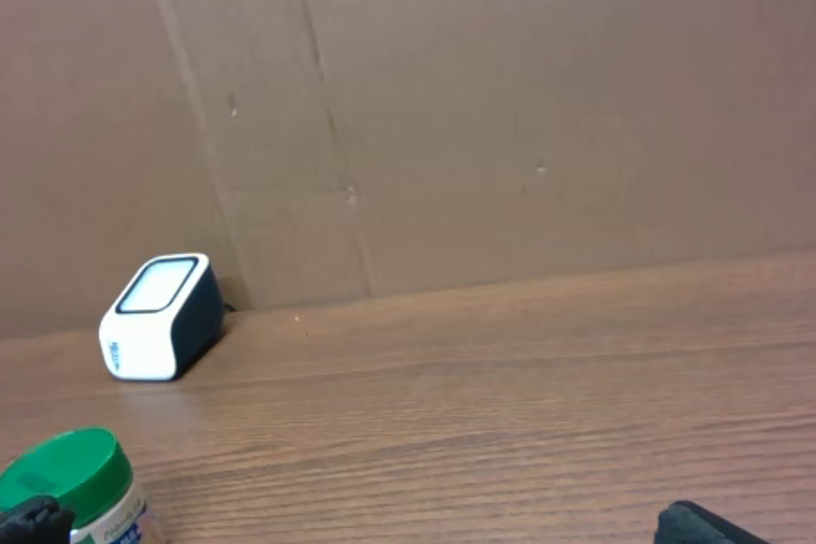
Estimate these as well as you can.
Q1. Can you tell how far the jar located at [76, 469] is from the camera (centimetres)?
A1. roughly 31.3 cm

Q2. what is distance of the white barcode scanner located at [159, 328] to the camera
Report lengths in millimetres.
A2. roughly 552 mm

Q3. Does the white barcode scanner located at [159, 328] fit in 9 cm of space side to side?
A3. no

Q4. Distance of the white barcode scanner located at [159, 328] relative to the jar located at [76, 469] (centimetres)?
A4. roughly 25.3 cm

